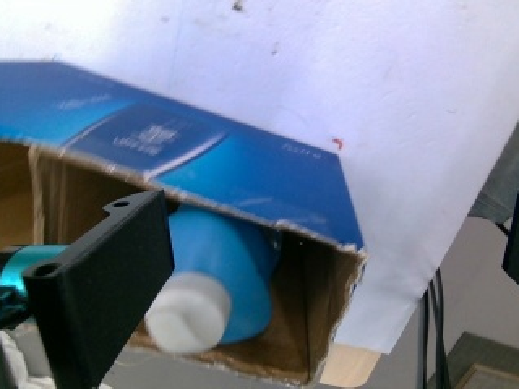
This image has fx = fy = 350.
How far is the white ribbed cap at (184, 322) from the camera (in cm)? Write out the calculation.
Physical span ≈ 3.5 cm
Opposite edges: (170, 352), (208, 276)
Span in pixels = √((208 − 170)² + (352 − 276)²) = 85 px
Depth = focal length × physical span / span in pixels = 350 × 3.5 / 85 = 14.4 cm
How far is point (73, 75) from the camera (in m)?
0.258
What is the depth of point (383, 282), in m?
0.372
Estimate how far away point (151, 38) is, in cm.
27.8
